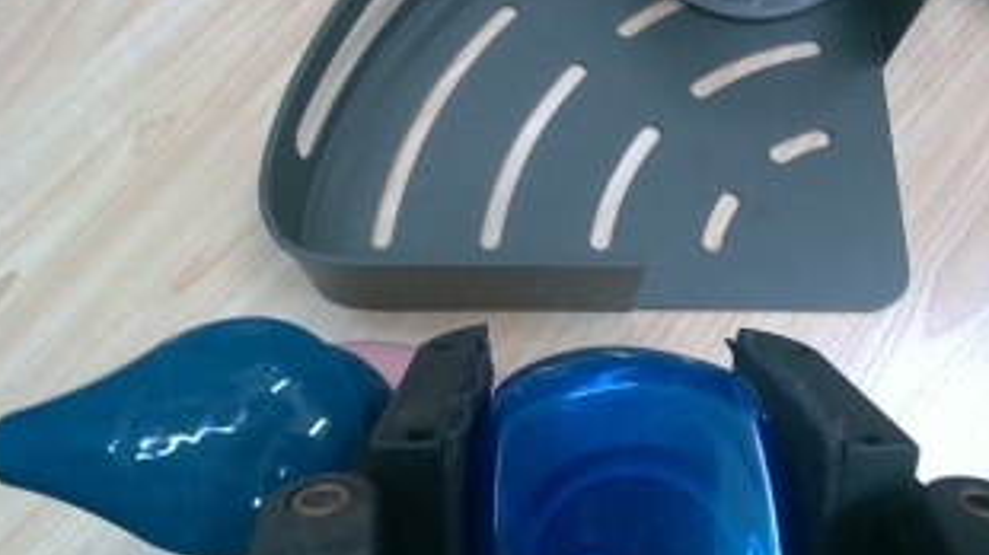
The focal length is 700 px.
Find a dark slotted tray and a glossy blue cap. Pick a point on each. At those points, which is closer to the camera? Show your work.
Dark slotted tray: pixel (461, 199), depth ≈ 26.1 cm
Glossy blue cap: pixel (636, 527), depth ≈ 7.8 cm
Compare the depths: 7.8 < 26.1
Closer to the camera: glossy blue cap
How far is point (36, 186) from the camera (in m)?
0.269
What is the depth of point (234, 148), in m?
0.271
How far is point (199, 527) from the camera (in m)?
0.091
